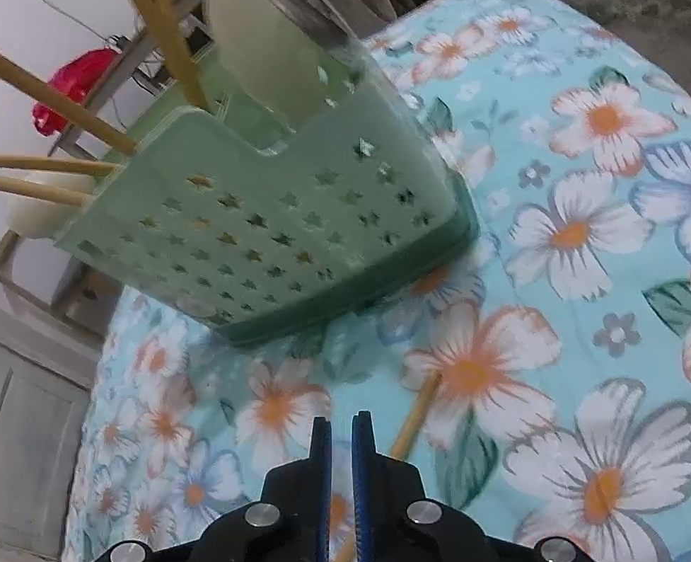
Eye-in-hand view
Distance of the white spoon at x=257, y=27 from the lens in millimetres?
116 mm.
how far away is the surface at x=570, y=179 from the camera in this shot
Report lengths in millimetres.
183 mm.
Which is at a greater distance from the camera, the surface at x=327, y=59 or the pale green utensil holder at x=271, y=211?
The pale green utensil holder at x=271, y=211.
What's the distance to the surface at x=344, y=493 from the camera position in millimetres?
171 mm.
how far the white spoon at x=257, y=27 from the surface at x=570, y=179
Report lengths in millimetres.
150 mm.
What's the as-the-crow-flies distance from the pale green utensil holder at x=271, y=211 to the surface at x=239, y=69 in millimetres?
71 mm.
